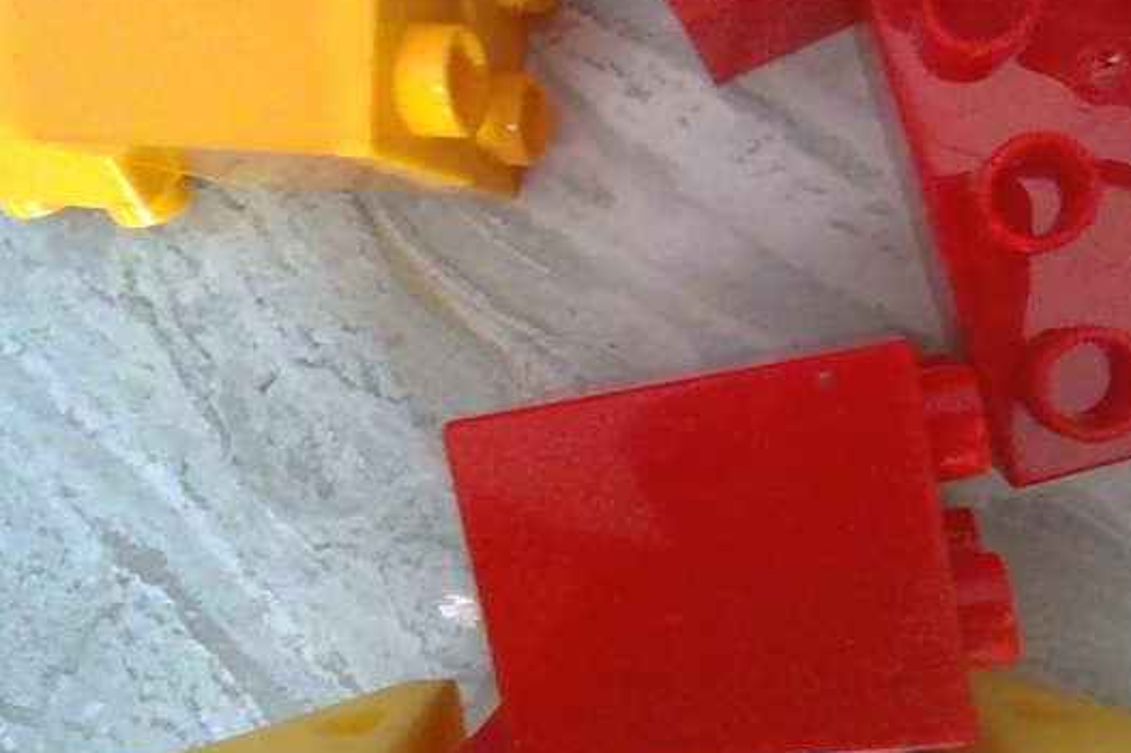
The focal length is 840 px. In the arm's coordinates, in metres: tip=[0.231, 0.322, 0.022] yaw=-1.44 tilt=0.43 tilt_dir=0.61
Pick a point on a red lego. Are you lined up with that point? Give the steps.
Red lego: at (715, 558)
Where the gripper would land: (694, 714)
Error right in the image ≈ 0.007 m
Error up in the image ≈ 0.025 m
Image right, in the arm's axes = (cos(yaw), sin(yaw)) = (cos(-1.44), sin(-1.44)) = (0.130, -0.991)
Image up, in the arm's axes = (-sin(yaw), cos(yaw)) = (0.991, 0.130)
Move = error right * image right + error up * image up = 0.007 * (0.130, -0.991) + 0.025 * (0.991, 0.130) = (0.026, -0.004) m
Goal = tip + move = (0.231, 0.322) + (0.026, -0.004) = (0.257, 0.318) m
Length of the move = sqrt(0.026^2 + (-0.004)^2) = 0.026 m
Lined up (within 0.02 m)? 0.026 >= 0.02, so no
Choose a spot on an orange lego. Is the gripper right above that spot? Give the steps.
Orange lego: at (232, 22)
Where the gripper would land: (694, 714)
Error right in the image ≈ -0.031 m
Error up in the image ≈ 0.069 m
Image right, in the arm's axes = (cos(yaw), sin(yaw)) = (cos(-1.44), sin(-1.44)) = (0.130, -0.991)
Image up, in the arm's axes = (-sin(yaw), cos(yaw)) = (0.991, 0.130)
Move = error right * image right + error up * image up = -0.031 * (0.130, -0.991) + 0.069 * (0.991, 0.130) = (0.064, 0.040) m
Goal = tip + move = (0.231, 0.322) + (0.064, 0.040) = (0.295, 0.362) m
Length of the move = sqrt(0.064^2 + 0.040^2) = 0.075 m
Lined up (within 0.02 m)? 0.075 >= 0.02, so no
